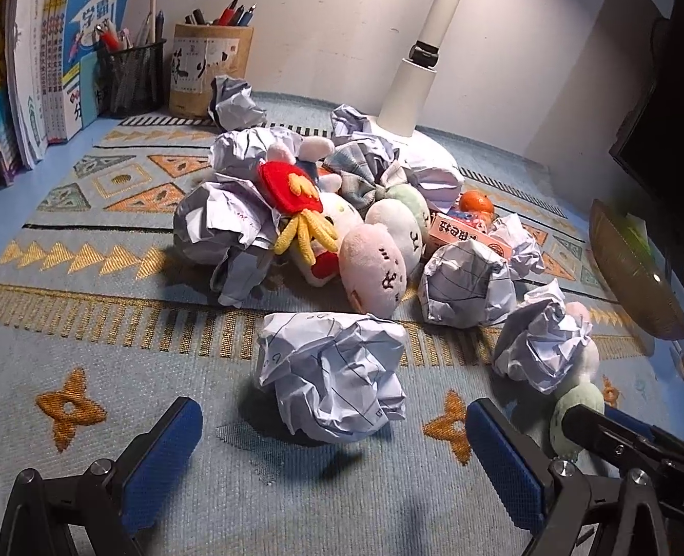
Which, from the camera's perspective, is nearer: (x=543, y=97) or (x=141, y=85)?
(x=141, y=85)

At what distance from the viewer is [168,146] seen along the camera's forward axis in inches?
10.43

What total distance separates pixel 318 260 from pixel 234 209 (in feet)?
0.169

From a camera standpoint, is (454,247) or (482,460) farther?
(454,247)

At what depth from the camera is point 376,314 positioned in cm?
16.9

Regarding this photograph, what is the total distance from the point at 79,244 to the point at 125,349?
0.325ft

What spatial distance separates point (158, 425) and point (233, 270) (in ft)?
0.283

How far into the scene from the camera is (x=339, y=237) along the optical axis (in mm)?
170

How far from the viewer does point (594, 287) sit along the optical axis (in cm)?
32.6

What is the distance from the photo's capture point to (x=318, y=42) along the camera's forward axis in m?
0.342

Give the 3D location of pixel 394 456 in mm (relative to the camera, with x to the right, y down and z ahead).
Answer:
(26, 84, 132)

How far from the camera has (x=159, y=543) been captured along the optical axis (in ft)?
0.250

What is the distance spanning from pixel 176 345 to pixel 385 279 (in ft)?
0.367

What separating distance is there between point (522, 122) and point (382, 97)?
25.2cm

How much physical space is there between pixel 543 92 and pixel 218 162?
1.705ft

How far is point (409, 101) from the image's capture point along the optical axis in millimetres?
344

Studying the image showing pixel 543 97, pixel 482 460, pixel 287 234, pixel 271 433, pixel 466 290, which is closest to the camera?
pixel 482 460

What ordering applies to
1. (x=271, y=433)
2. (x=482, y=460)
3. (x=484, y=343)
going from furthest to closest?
(x=484, y=343)
(x=271, y=433)
(x=482, y=460)

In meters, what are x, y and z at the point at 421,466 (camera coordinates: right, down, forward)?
(0.040, 0.091, 0.131)

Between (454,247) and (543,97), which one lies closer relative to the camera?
(454,247)

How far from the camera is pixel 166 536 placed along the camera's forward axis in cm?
7.9

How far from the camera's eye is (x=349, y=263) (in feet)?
0.518

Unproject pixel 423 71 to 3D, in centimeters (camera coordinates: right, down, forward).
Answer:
(9.8, -25.0, 31.1)
